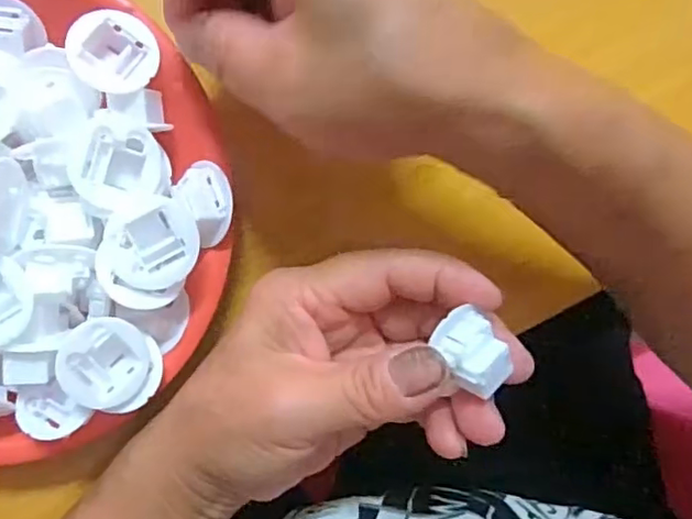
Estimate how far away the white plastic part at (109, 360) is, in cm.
23.6
